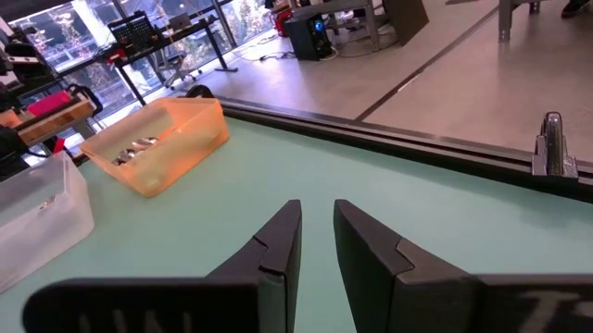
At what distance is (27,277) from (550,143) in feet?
1.93

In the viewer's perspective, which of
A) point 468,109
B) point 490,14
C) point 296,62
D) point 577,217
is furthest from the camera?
point 296,62

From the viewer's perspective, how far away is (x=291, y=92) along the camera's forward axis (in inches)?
120.19

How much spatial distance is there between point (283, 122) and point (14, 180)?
51.6 cm

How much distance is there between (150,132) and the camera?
656 millimetres

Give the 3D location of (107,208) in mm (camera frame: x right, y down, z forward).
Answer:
(-290, 67, 467)

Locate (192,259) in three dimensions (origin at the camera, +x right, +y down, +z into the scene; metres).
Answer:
(-0.105, 0.097, 0.309)

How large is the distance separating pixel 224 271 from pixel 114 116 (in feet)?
15.27

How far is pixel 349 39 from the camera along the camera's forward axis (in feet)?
11.87

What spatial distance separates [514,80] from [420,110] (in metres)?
0.59

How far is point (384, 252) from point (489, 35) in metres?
3.14

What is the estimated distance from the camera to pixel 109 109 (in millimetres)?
3967

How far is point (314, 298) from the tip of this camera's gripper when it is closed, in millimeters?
144

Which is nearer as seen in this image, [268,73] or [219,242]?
[219,242]

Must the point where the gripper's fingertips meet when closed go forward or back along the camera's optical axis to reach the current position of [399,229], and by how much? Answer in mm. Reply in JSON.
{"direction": "forward", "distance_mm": 142}

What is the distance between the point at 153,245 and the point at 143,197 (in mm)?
136

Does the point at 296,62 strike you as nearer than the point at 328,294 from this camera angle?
No

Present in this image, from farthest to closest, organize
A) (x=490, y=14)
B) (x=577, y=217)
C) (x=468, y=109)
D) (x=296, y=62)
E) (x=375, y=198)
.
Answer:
(x=296, y=62)
(x=490, y=14)
(x=468, y=109)
(x=375, y=198)
(x=577, y=217)

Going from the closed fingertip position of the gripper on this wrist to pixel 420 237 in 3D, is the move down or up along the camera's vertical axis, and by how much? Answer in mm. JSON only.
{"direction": "down", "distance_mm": 38}

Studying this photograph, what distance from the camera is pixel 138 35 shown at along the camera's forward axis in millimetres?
3452

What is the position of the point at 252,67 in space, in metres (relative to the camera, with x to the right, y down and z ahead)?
(-0.601, -1.417, 4.345)

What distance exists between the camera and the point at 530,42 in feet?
7.17

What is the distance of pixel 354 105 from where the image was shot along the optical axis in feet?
7.73

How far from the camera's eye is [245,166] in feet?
1.39

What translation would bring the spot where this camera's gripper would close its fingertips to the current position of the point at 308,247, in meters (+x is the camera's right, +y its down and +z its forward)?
(0.002, 0.055, 0.160)

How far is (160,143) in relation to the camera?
1.409 feet

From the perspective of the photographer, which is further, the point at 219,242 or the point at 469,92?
the point at 469,92
